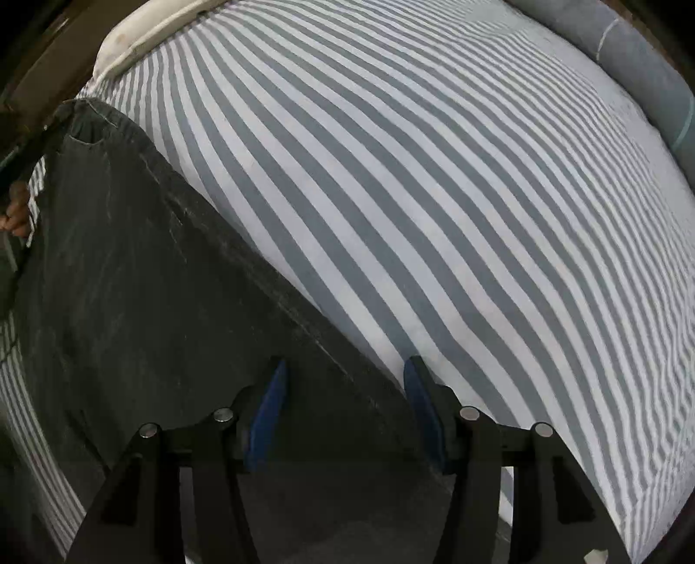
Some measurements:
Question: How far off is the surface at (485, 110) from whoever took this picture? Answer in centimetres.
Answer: 12.7 centimetres

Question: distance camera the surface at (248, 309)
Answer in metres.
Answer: 0.116 metres

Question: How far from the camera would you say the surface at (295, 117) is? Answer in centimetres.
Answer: 13.7 centimetres

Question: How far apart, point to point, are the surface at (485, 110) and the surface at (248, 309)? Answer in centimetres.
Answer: 18.8 centimetres

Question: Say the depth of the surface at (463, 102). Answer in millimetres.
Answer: 129 millimetres

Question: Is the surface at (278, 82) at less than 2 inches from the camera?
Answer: no

